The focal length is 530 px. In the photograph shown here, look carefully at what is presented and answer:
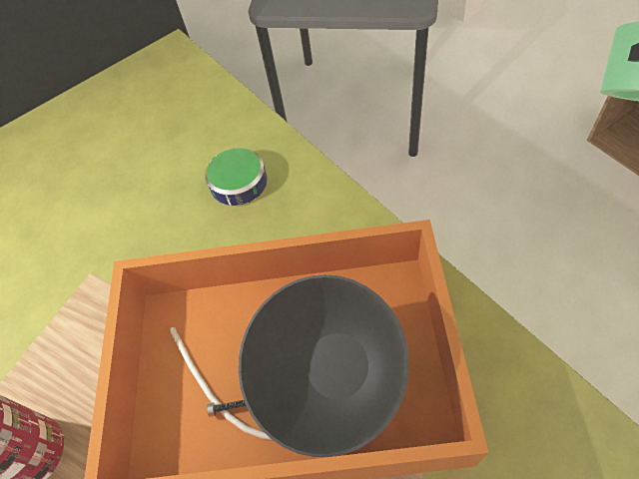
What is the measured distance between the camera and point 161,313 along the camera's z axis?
67.0 cm

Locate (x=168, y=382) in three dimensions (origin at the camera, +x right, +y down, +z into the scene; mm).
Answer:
(-178, 169, 621)

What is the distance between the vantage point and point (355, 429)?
1.769ft

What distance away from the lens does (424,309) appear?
2.090 feet

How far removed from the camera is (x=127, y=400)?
1.938 feet

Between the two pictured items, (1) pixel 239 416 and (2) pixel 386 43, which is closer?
(1) pixel 239 416

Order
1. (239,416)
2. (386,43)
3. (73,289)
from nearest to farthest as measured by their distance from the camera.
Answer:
1. (239,416)
2. (73,289)
3. (386,43)

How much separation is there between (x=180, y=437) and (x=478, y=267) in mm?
944

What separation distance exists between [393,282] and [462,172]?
92.8 centimetres

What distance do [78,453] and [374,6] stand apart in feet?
3.47

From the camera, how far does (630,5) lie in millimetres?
1804

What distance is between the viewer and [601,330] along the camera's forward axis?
1217mm

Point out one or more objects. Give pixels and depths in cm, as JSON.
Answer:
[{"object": "bowl", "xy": [323, 365], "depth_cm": 59.3}, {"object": "bolt", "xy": [223, 407], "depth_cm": 58.5}, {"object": "can", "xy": [236, 177], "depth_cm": 73.7}]

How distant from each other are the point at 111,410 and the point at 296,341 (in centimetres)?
20.7

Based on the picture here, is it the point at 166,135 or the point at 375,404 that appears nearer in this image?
the point at 375,404

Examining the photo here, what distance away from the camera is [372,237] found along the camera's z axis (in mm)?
618

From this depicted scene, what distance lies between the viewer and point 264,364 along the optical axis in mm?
580

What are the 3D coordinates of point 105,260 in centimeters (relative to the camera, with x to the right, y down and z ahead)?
(-29.5, 3.0, 72.6)
